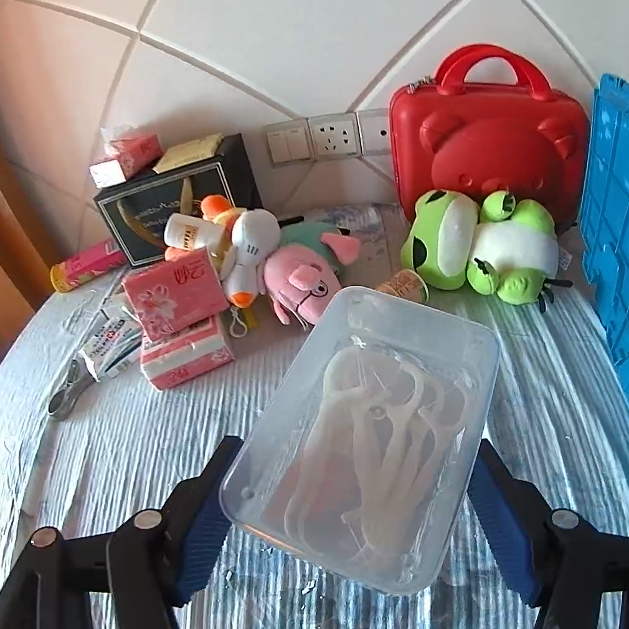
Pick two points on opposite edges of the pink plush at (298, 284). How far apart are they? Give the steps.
Actual span ≈ 8.5 cm
Edge pixels: (272, 302), (328, 265)
Span in the image = sqrt((328 - 272)^2 + (302 - 265)^2) = 67 px
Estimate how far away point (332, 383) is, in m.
0.138
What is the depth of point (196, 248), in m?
0.464
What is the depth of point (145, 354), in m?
0.446
